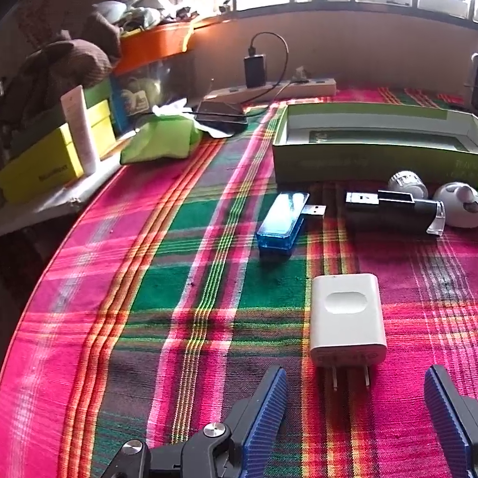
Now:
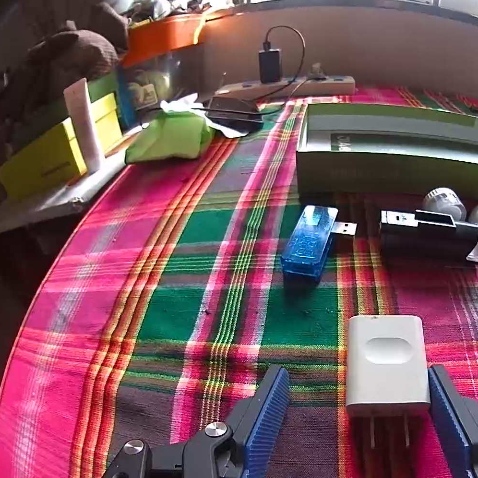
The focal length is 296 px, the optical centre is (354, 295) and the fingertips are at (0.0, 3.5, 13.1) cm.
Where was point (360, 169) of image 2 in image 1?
[331, 159]
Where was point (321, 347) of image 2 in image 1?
[289, 308]
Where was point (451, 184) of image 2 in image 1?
[415, 169]
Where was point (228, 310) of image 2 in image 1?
[210, 282]
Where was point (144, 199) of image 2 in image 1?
[138, 196]
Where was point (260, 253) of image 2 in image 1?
[240, 234]
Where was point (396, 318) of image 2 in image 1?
[354, 276]
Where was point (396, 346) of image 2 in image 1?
[353, 299]
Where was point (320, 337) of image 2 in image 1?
[289, 300]
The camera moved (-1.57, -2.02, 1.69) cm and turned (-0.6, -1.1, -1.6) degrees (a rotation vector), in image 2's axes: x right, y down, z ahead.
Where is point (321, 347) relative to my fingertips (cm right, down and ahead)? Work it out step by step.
Same point in image 1: (289, 308)
Lens distortion: small
Corrected for the turn = (289, 308) rotated by (0.6, 1.1, 1.6) degrees = (295, 303)
Parallax in y = 303 − 347 = -44 px
Pixels from centre = 303 − 295 = 8 px
Depth = (focal length × move down − pixels from centre × move ahead) ÷ parallax = (296 × (-2.02) − 8 × 1.69) ÷ (-44) = (-597.92 − 13.52) ÷ (-44) = -611.44 ÷ (-44) = 13.9 cm
Right of the camera = (x − centre x) × depth ÷ focal length = (321 − 354) × 13.9 ÷ 296 = -1.5 cm
Down from the camera = (y − centre y) × depth ÷ focal length = (347 − 295) × 13.9 ÷ 296 = 2.4 cm
Offset = (right, down, depth) − fingertips = (-1.5, 2.4, 13.9) − (0.0, 3.5, 13.1) = (-1.5, -1.1, 0.8) cm
Would the fingertips close on that exact spot? maybe
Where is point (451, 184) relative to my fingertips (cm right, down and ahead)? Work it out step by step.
Same point in image 1: (415, 169)
Lens distortion: too large to triangulate
Depth ≈ 21.1 cm
Right of the camera ≈ 7.6 cm
Down from the camera ≈ -8.6 cm
Offset = (right, down, depth) − fingertips = (7.6, -8.6, 21.1) − (0.0, 3.5, 13.1) = (7.6, -12.1, 8.0) cm
Would the fingertips close on that exact spot? no
